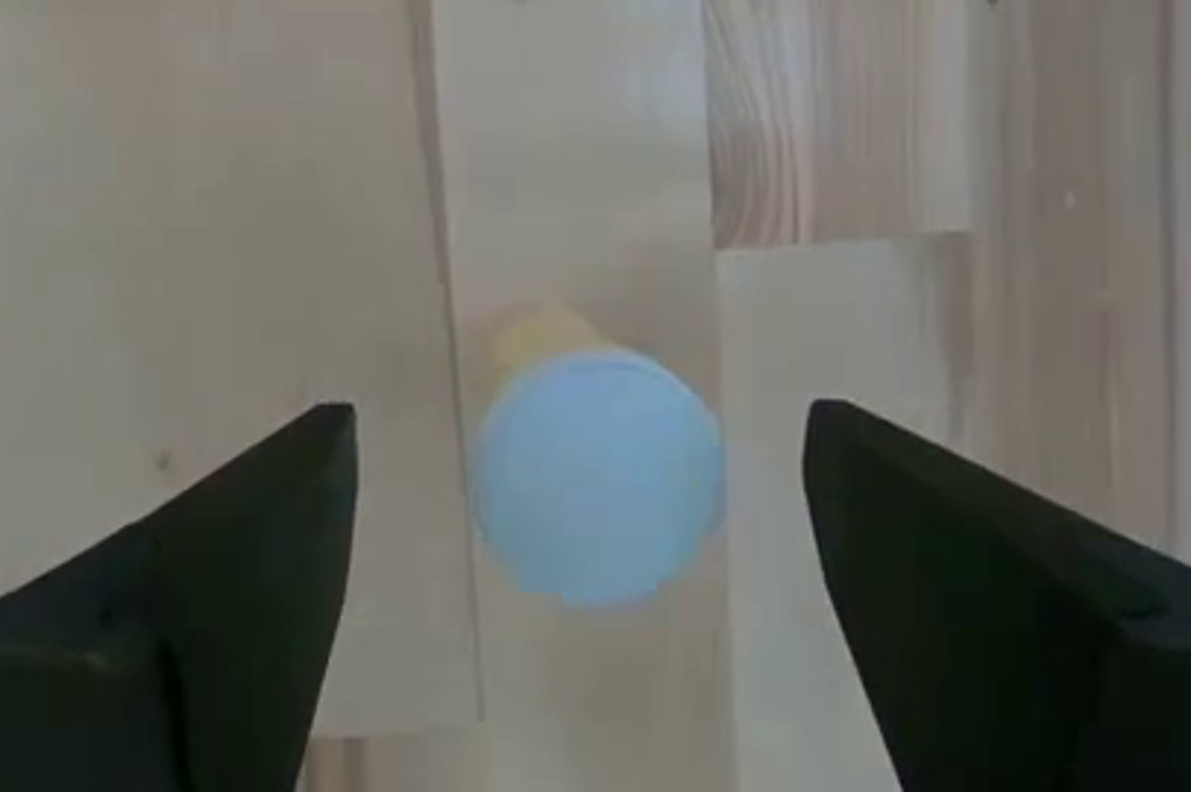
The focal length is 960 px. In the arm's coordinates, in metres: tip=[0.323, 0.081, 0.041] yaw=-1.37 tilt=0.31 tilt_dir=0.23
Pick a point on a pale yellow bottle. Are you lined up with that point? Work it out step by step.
Pale yellow bottle: pixel (594, 467)
Going straight down, the gripper lands at: (565, 431)
Error right in the picture: about 0.002 m
Error up in the picture: about 0.000 m
Picture right, in the arm's axes = (cos(yaw), sin(yaw)) = (cos(-1.37), sin(-1.37)) = (0.199, -0.980)
Picture up, in the arm's axes = (-sin(yaw), cos(yaw)) = (0.980, 0.199)
Move = error right * picture right + error up * picture up = 0.002 * (0.199, -0.980) + 0.000 * (0.980, 0.199) = (0.000, -0.002) m
Goal = tip + move = (0.323, 0.081) + (0.000, -0.002) = (0.323, 0.079) m
Length of the move = sqrt(0.000^2 + (-0.002)^2) = 0.002 m
Lined up (within 0.02 m)? 0.002 < 0.02, so yes
